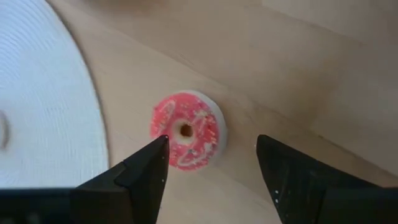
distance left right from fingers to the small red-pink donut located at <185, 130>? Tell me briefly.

About 1.9 cm to the left, I think.

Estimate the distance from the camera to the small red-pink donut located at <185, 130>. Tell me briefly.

Approximately 12.4 cm.

